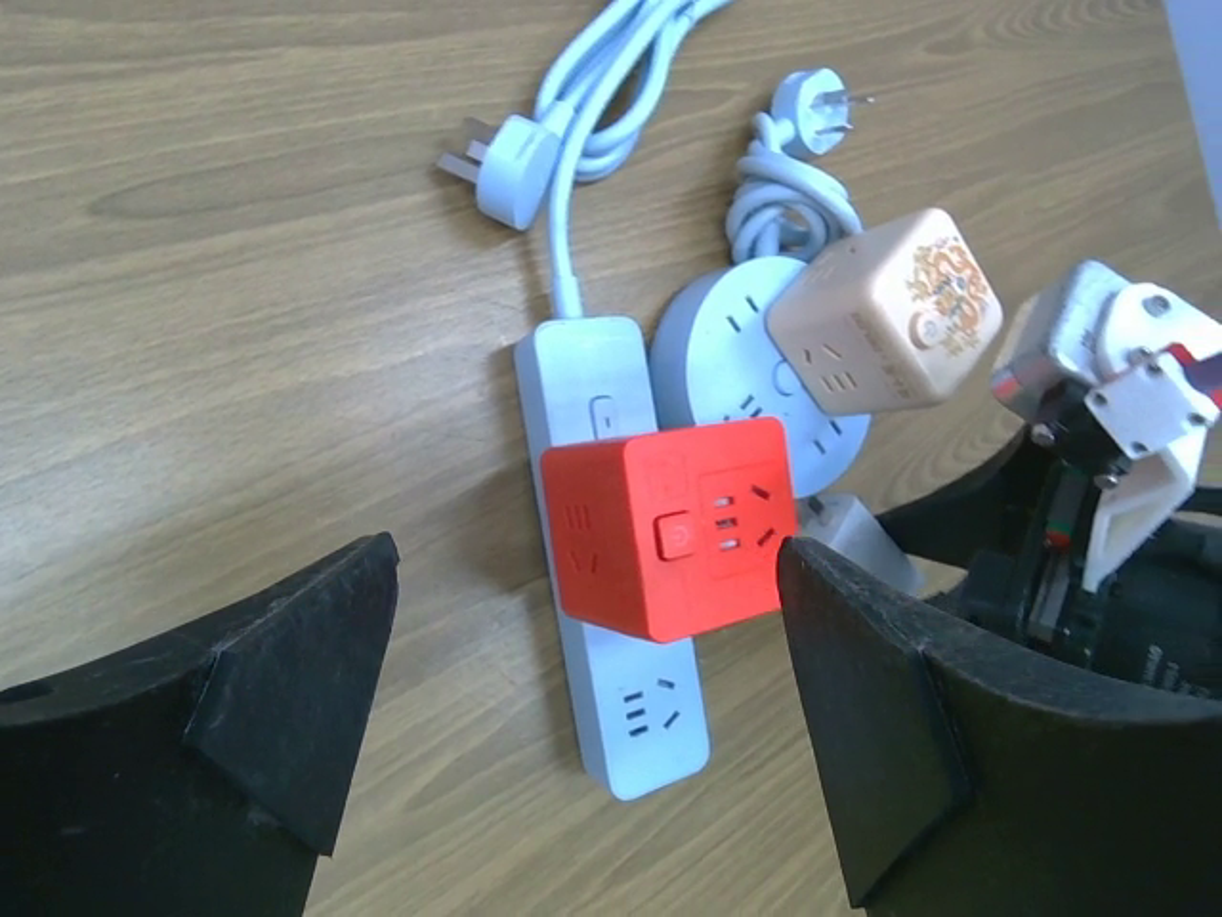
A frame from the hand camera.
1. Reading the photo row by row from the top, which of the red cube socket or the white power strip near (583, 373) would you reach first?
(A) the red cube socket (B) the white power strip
(B) the white power strip
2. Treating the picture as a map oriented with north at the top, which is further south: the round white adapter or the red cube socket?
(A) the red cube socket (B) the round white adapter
(A) the red cube socket
